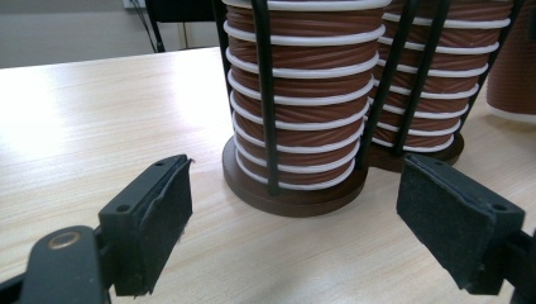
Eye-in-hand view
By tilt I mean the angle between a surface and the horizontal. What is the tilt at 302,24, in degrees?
roughly 87°

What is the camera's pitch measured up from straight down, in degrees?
roughly 55°

